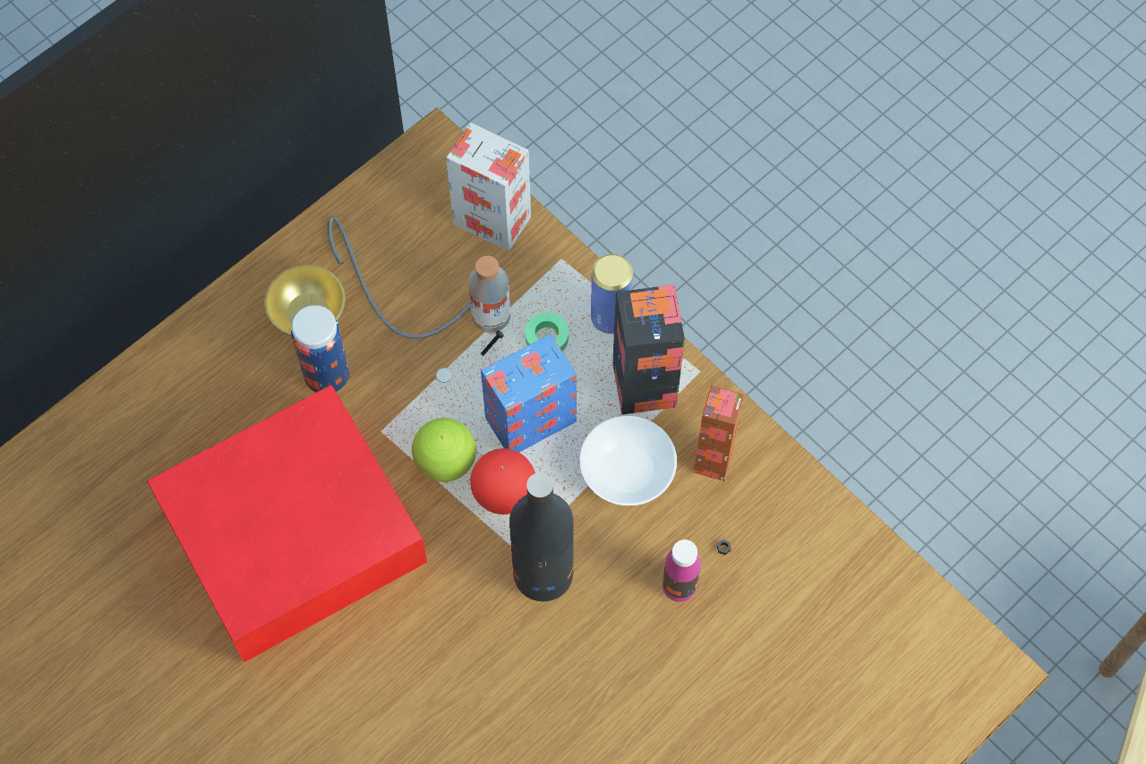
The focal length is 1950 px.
Prompt: How wide is the bowl near <628, 461>, for grasping purposes?
Response: I'd say 0.12m.

Prompt: narrower than 0.1m, the jar near <320, 348>?
Response: Yes

Prompt: Not the pixel distance, the real one: how far is the jar near <320, 348> from the box near <717, 432>?
Response: roughly 0.51m

